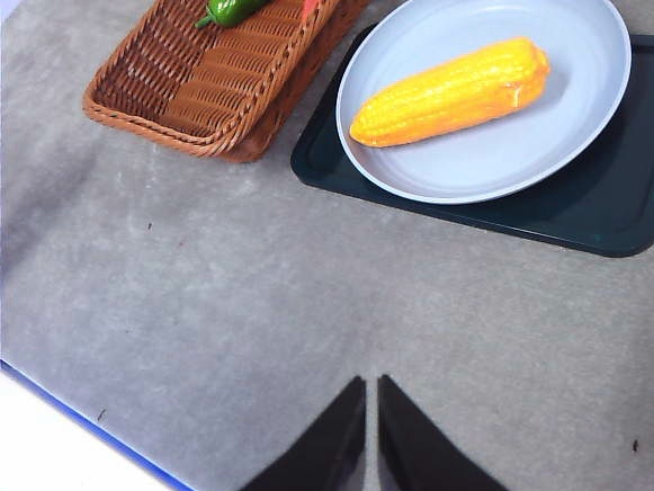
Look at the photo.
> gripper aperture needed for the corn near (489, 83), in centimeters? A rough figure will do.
It's about 4 centimeters across.
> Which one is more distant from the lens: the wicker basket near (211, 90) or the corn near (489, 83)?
My answer is the wicker basket.
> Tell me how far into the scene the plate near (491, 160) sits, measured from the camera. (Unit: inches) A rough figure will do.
I'd estimate 13 inches.
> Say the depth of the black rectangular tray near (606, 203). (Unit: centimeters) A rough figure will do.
I'd say 31 centimeters.
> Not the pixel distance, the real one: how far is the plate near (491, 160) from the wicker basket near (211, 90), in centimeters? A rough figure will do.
Roughly 30 centimeters in a straight line.
